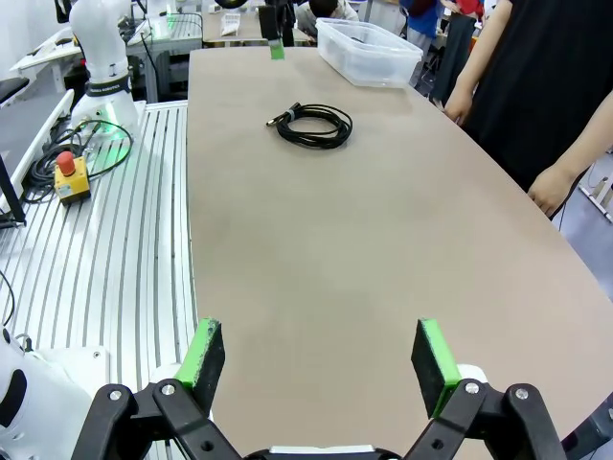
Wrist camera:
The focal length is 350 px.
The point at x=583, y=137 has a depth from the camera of 22.3 in.
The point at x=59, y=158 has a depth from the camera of 22.1 in.
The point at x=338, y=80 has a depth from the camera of 33.0 in.
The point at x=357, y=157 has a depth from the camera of 22.5 in.
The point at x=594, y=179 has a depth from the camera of 100.4 in.
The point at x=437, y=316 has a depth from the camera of 14.3 in.
